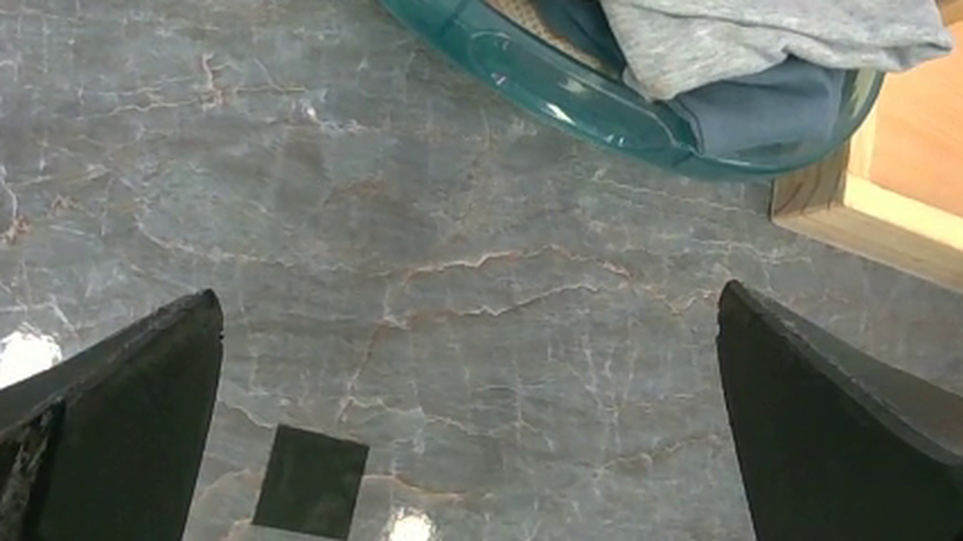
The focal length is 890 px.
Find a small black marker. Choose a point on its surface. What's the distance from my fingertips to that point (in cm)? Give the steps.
Where the fingertips would meet: pixel (467, 312), depth ≈ 14.9 cm
Small black marker: pixel (310, 481), depth ≈ 33.8 cm
Ahead = object depth - fingertip depth = 33.8 - 14.9 = 18.9 cm
Right of the fingertips ≈ -6.2 cm
Down from the fingertips ≈ 8.9 cm
Distance = √(ahead² + right² + down²) = √(18.9² + (-6.2)² + 8.9²) = 21.8 cm
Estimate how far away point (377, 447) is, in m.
0.349
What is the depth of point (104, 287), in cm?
32.5
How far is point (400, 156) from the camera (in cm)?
37.5
